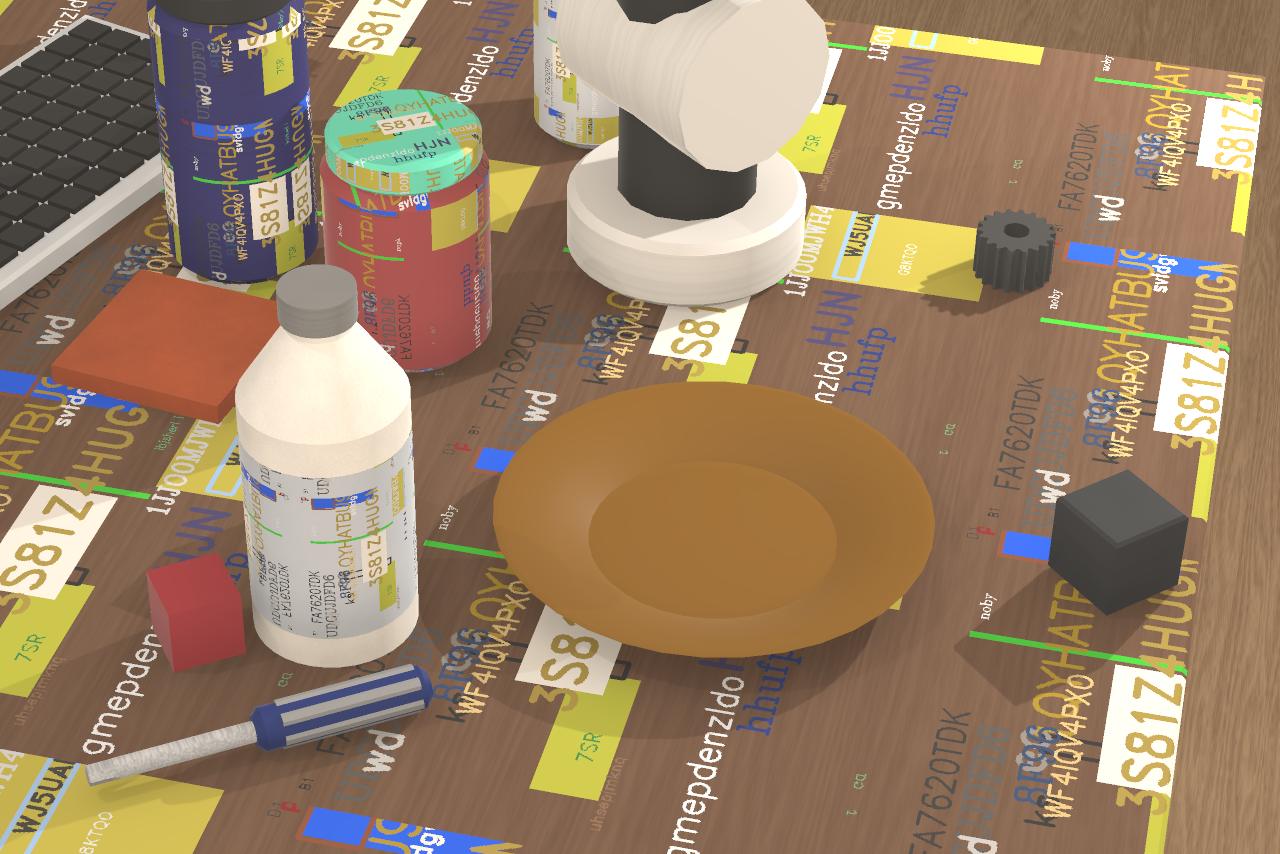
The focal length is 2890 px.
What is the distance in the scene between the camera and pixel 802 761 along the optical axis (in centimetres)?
110.6

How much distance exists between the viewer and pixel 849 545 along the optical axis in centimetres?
120.1

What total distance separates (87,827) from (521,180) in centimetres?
47.6

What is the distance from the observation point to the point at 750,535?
120.9 cm

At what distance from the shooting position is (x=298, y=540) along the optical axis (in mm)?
1107

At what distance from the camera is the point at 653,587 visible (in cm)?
118.1

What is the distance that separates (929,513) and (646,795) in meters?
0.19

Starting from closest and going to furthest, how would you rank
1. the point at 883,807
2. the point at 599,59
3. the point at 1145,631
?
the point at 883,807, the point at 1145,631, the point at 599,59

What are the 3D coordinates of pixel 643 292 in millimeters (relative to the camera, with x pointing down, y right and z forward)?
(-62, 2, 1344)

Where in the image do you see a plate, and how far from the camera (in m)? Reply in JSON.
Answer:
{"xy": [713, 519], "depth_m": 1.217}

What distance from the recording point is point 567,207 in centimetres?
137.0

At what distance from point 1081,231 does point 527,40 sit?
0.33 meters

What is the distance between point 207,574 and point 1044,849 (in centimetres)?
34.3

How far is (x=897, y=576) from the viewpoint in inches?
46.05

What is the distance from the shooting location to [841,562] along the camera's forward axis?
1.19 m

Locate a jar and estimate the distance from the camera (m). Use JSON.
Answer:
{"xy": [411, 222], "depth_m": 1.249}

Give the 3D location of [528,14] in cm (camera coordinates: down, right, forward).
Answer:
(-22.4, -6.0, 157.0)

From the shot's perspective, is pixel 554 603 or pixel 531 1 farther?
pixel 531 1

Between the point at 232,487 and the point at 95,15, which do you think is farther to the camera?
the point at 95,15
